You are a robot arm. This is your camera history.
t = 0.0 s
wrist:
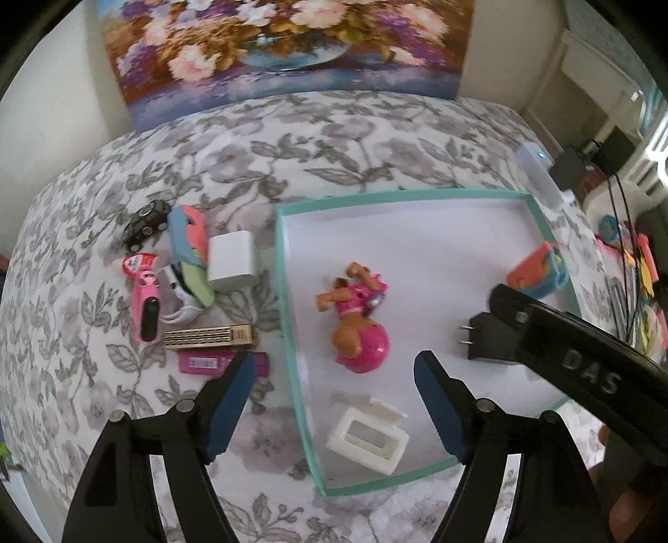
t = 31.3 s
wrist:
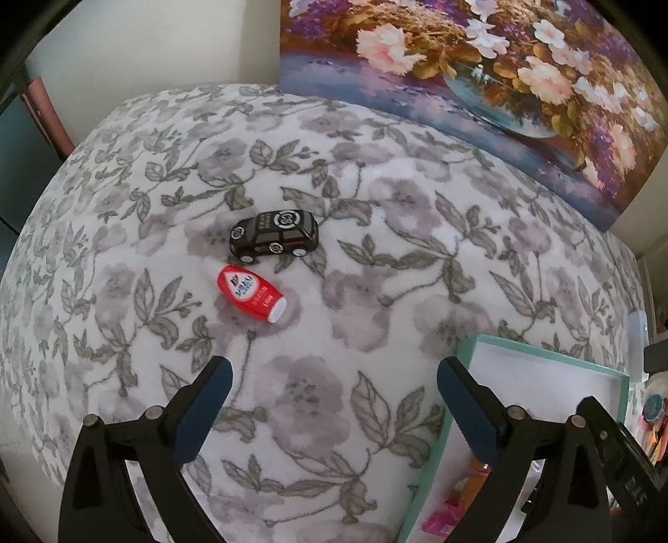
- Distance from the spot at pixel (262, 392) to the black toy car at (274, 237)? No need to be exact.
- Approx. 0.11 m
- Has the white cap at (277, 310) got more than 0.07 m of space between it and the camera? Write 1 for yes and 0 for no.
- 1
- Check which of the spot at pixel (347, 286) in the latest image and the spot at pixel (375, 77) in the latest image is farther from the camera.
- The spot at pixel (375, 77) in the latest image
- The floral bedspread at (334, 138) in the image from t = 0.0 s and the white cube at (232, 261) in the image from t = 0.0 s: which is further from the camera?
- The floral bedspread
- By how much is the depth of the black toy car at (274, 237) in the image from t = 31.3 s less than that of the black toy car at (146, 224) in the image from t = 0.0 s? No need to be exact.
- 0.03 m
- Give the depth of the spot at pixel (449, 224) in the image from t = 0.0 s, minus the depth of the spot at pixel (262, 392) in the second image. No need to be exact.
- 0.07 m
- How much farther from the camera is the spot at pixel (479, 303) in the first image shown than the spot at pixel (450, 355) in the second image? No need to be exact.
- 0.03 m
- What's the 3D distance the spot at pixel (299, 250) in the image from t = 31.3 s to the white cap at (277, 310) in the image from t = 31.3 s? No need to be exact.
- Approx. 0.05 m
